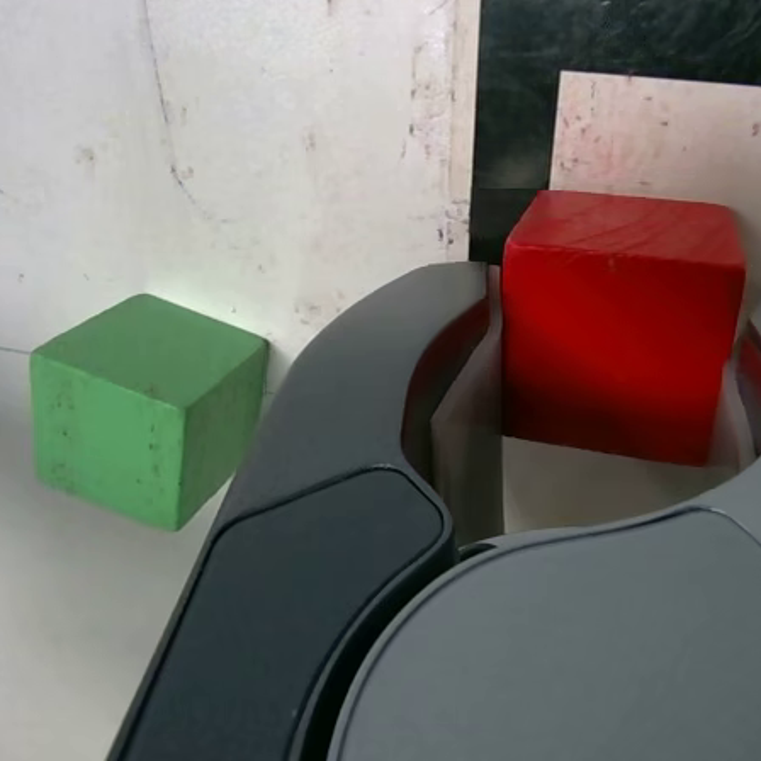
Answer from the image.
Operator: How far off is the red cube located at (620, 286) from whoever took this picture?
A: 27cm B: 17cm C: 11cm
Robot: C
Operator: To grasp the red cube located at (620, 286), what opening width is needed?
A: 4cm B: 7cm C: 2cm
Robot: A
